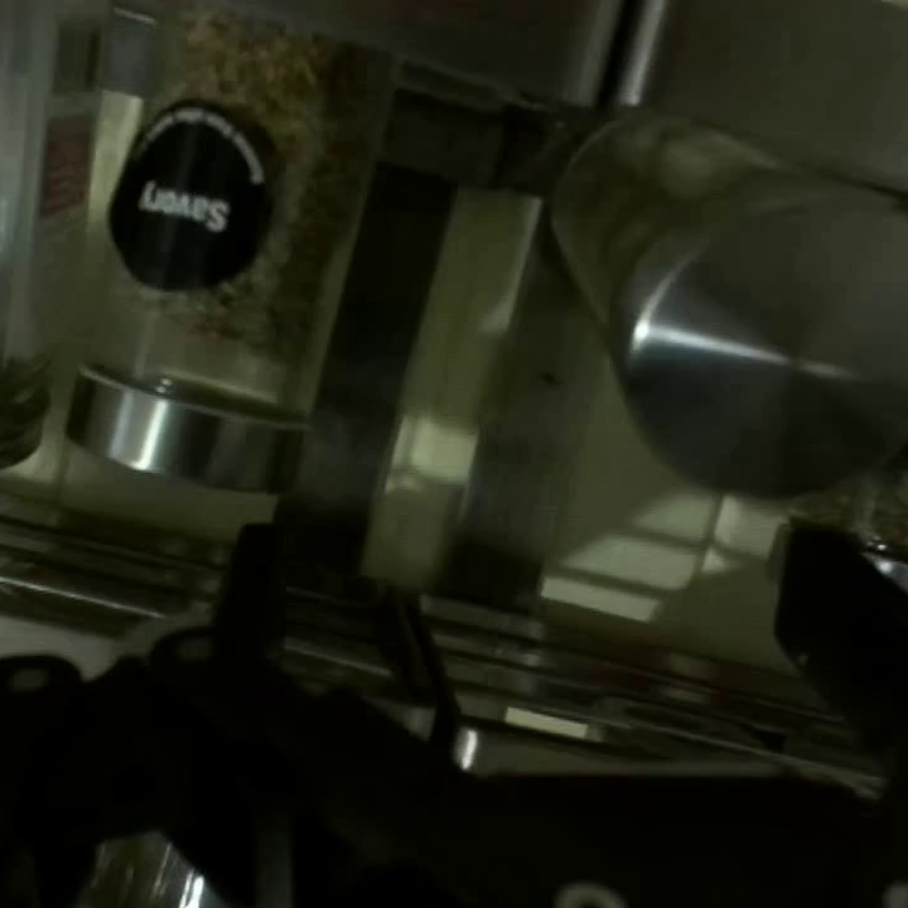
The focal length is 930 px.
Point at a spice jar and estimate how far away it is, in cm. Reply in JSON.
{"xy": [237, 199], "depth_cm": 15.3}
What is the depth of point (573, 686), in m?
0.217
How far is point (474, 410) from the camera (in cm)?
23.7
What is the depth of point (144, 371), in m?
0.161
